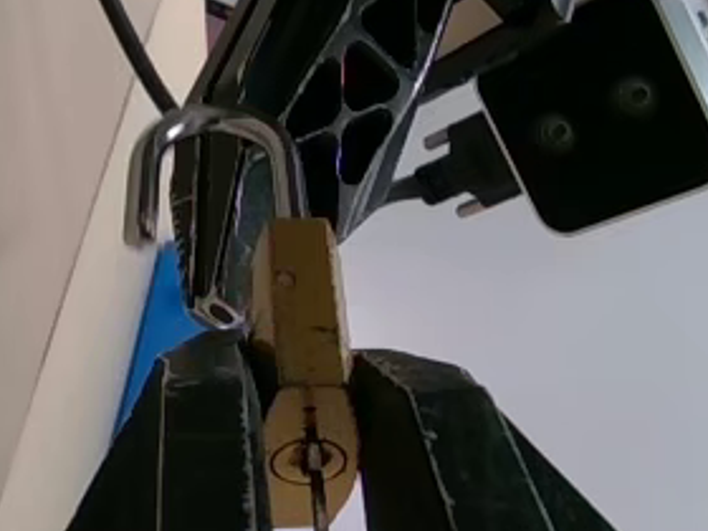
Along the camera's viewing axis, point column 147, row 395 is 8.3 cm out.
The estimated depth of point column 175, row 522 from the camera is 6.6 cm.
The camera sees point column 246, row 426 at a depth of 7.8 cm.
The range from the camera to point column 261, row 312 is 10.4 cm.
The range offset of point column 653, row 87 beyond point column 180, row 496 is 11.6 cm.
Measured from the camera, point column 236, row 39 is 12.7 cm away.
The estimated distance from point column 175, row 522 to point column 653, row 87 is 14.2 cm.
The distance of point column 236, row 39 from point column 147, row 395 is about 6.0 cm.
